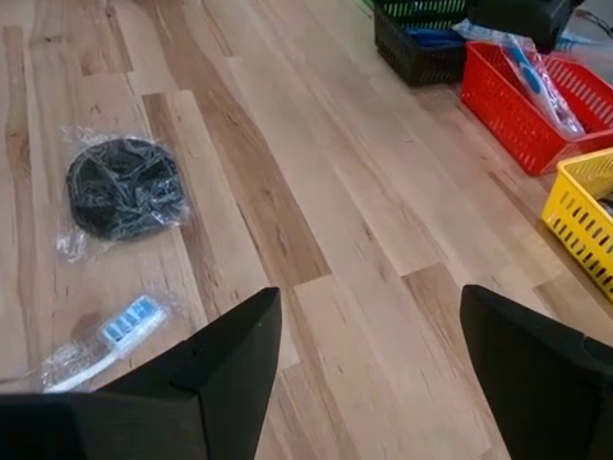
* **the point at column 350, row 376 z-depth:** 24 cm
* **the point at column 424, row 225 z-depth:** 32 cm
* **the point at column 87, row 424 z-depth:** 4 cm
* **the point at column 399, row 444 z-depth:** 22 cm
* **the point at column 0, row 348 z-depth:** 24 cm
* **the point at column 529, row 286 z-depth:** 29 cm
